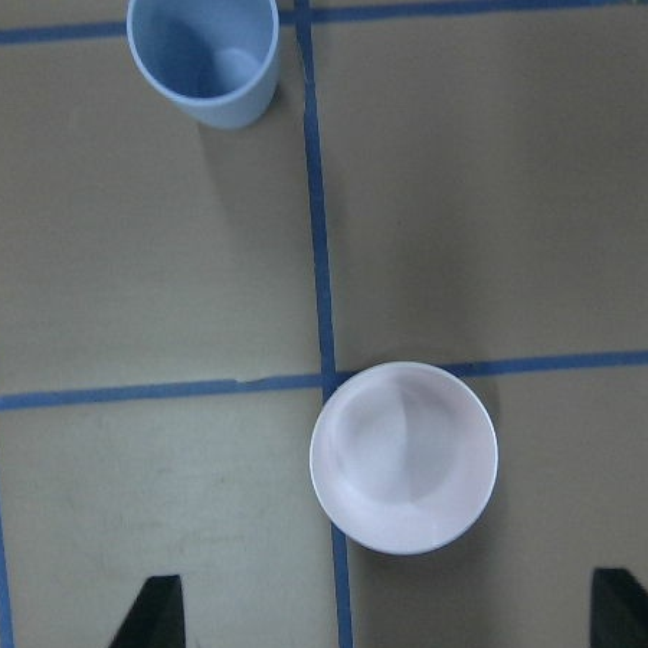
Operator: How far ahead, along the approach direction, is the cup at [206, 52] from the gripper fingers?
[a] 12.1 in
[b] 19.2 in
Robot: [a]
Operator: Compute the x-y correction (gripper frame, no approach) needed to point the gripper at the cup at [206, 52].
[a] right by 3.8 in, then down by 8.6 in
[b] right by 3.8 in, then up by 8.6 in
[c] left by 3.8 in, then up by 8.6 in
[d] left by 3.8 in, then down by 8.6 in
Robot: [c]
